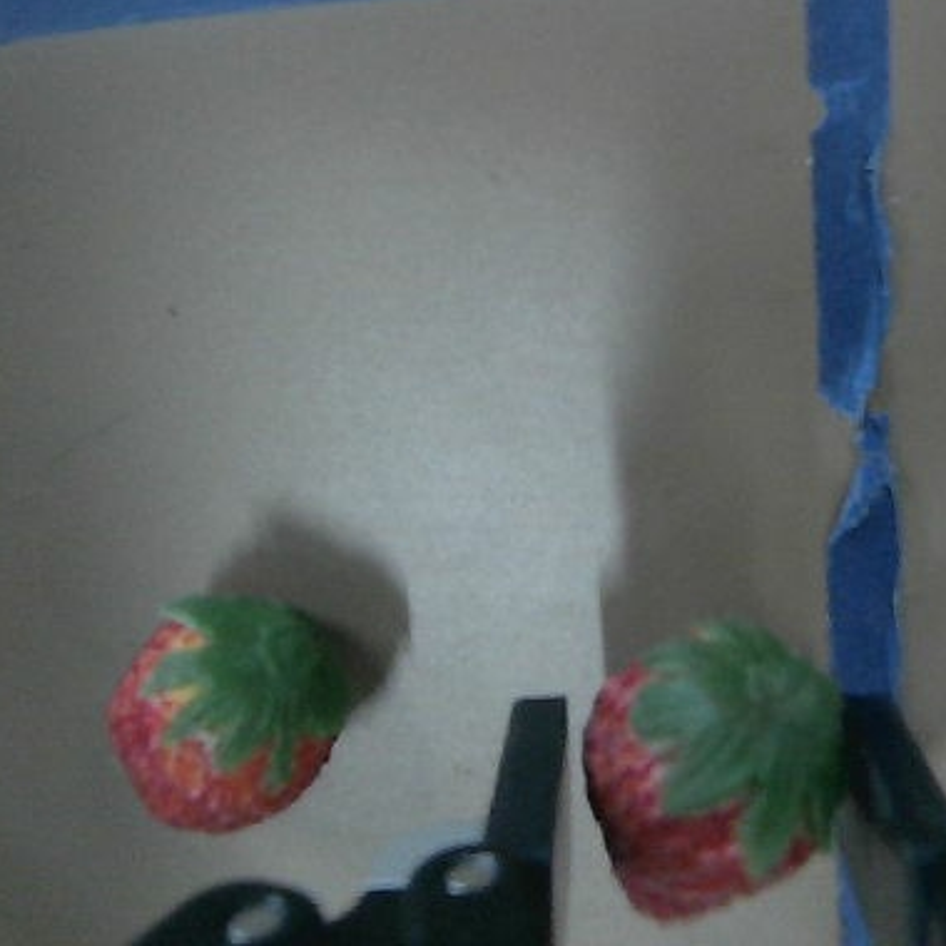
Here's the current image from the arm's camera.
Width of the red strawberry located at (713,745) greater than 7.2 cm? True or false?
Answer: false
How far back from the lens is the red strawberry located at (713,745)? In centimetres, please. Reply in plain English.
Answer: In camera coordinates, the red strawberry located at (713,745) has a depth of 13.2 cm.
